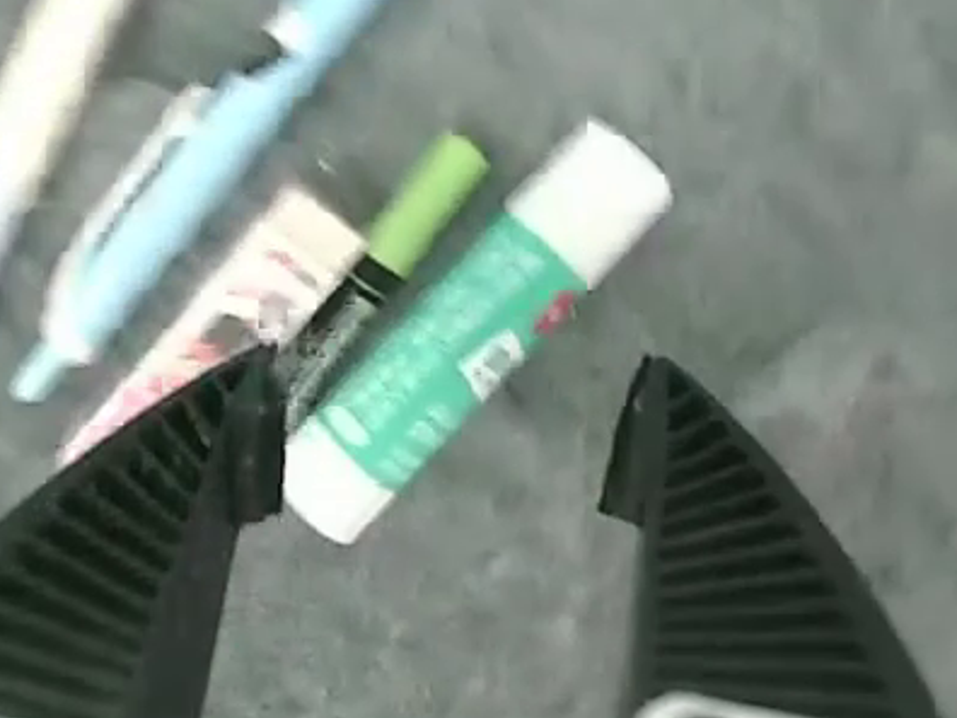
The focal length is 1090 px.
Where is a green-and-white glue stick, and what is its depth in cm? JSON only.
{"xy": [479, 327], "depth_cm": 17.9}
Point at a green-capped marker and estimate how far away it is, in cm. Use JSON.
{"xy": [399, 233], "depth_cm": 18.7}
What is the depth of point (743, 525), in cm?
10.0
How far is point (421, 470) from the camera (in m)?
0.20
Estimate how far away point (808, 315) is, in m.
0.20
